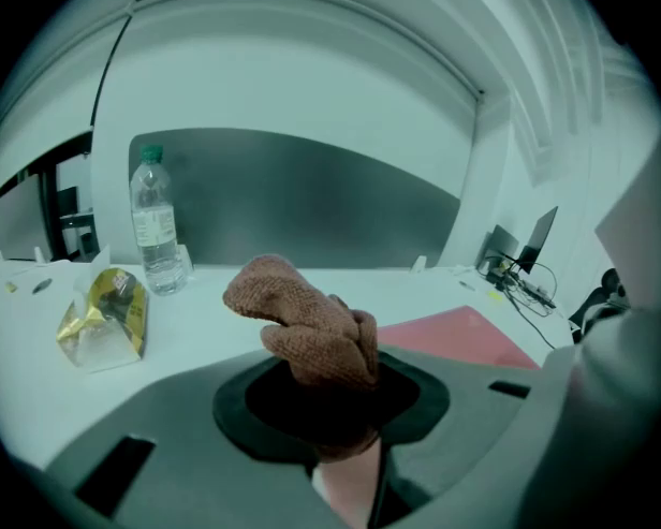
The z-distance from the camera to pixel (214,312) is 0.197 m.
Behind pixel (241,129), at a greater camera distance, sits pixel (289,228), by 0.107 m.
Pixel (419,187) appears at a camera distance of 0.331 m.
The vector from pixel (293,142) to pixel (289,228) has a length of 0.147 m.
